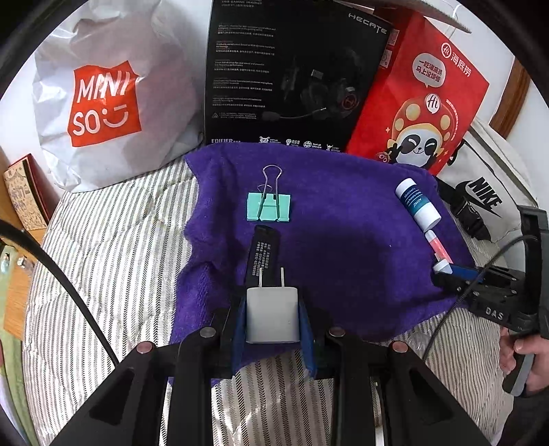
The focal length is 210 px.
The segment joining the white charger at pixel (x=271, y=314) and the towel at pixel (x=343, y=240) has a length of five inches.
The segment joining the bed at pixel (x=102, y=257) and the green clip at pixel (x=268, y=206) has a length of seven inches.
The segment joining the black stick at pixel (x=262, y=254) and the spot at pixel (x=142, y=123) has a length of seven inches.
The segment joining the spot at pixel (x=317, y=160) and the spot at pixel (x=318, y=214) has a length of three inches.
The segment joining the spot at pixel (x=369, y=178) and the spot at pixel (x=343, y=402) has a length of eleven inches.
